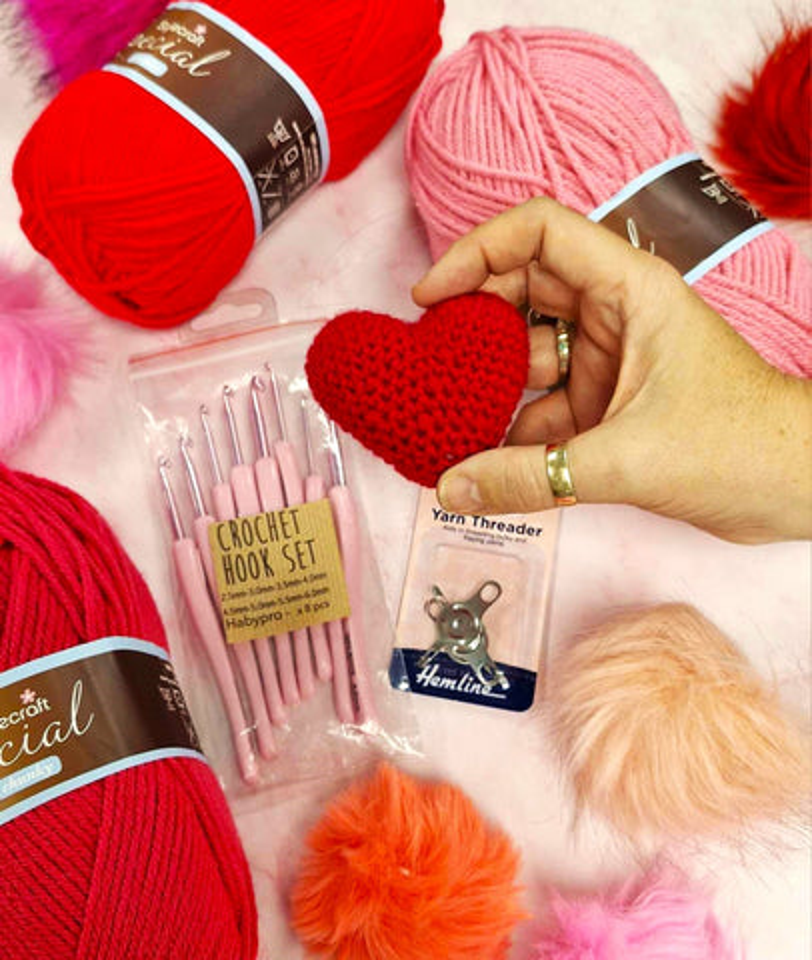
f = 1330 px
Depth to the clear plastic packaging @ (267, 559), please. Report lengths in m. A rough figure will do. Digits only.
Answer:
0.52
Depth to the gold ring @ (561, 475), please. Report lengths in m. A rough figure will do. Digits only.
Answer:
0.42
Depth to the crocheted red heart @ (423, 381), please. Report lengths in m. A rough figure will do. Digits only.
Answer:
0.42
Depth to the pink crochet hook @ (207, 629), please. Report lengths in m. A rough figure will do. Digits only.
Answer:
0.52
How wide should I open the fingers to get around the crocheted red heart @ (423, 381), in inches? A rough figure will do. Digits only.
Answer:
3
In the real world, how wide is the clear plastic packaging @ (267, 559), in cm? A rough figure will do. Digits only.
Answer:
8
